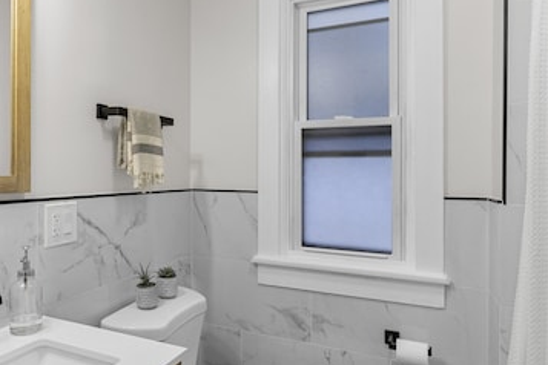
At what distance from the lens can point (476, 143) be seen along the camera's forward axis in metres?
1.72

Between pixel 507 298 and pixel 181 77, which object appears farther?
pixel 181 77

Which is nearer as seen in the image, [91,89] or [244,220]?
[91,89]

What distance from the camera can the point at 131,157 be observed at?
153 centimetres

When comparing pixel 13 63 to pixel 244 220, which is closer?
pixel 13 63

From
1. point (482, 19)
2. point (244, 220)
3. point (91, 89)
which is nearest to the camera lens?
point (91, 89)

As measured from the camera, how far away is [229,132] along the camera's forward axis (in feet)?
6.70

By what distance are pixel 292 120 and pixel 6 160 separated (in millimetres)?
1231

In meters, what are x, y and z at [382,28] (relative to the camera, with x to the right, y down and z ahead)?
(0.43, -0.63, 1.95)

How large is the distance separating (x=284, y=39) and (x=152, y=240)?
103 cm

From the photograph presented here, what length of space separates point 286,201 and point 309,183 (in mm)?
142

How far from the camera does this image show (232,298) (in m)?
2.04

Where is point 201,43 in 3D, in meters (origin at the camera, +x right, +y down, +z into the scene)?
(-0.35, -0.65, 2.09)

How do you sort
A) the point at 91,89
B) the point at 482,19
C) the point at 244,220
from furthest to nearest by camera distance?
the point at 244,220
the point at 482,19
the point at 91,89

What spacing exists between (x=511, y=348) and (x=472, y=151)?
680 mm

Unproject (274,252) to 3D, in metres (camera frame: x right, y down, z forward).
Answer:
(-0.01, 0.30, 1.98)

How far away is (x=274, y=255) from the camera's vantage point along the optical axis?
6.48ft

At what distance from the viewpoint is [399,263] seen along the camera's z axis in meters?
1.88

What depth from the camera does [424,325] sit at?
178cm

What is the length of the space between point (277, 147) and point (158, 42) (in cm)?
68

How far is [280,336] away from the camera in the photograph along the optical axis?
6.46ft

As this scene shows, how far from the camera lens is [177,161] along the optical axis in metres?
1.98

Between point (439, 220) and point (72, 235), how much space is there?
4.28 feet
